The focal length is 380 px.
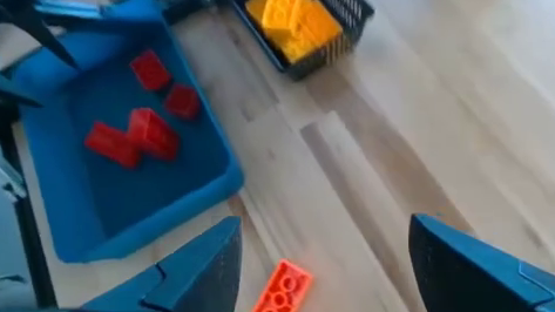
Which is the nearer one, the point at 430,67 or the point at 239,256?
the point at 239,256

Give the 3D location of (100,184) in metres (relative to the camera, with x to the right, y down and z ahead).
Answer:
(-0.203, 0.033, 0.445)

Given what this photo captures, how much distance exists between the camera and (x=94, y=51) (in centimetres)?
47.4

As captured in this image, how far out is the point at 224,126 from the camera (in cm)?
43.4

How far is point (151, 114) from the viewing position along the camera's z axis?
38.3cm

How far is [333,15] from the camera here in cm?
44.7

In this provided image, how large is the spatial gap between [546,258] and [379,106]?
8.11 inches

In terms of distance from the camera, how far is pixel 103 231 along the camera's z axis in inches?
16.66

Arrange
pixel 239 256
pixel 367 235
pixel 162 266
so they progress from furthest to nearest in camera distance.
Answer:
pixel 367 235, pixel 239 256, pixel 162 266

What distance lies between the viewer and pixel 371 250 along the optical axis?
35.1 cm

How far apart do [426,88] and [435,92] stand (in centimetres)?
1.0

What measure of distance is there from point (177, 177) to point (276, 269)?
0.515 ft

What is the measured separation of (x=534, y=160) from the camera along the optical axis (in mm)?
344

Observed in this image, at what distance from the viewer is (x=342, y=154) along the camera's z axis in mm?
390

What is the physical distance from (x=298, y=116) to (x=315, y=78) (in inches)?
1.95

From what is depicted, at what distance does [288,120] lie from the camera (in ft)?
1.370

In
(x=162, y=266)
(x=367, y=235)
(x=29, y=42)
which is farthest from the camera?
(x=29, y=42)

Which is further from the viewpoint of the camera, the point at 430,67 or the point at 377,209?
the point at 430,67

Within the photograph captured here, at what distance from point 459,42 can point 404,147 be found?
13.3cm

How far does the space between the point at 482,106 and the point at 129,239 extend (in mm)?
365

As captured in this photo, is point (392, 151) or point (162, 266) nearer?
point (162, 266)

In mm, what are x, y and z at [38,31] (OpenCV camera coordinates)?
(-189, -99, 310)

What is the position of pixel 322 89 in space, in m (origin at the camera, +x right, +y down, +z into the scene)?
(0.050, -0.073, 0.421)
